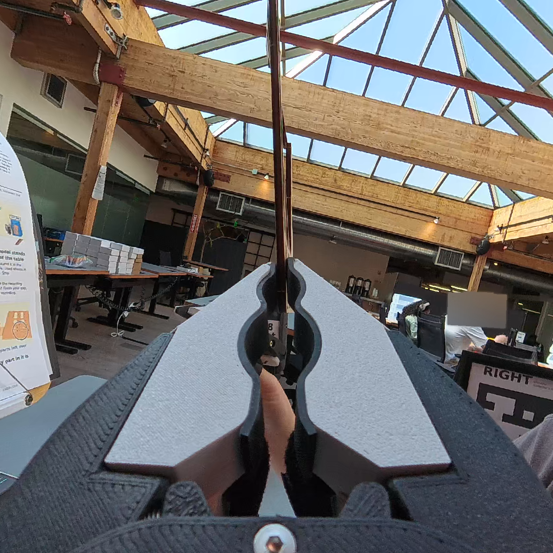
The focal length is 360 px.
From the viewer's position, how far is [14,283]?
43.5 cm

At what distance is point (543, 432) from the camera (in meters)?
0.43

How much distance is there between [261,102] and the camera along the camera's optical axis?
4.55 m

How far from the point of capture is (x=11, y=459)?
505 millimetres

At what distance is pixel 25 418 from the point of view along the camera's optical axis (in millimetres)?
616

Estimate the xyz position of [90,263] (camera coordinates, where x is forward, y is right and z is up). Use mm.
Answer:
(3027, -1525, 85)

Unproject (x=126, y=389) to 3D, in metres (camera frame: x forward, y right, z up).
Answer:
(0.079, -0.033, -0.025)

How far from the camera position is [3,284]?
0.42 metres

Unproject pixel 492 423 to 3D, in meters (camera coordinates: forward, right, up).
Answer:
(0.069, 0.043, -0.030)

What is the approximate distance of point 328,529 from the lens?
0.05 m

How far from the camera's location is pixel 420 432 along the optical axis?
6.7 centimetres

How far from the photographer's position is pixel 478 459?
2.44 inches
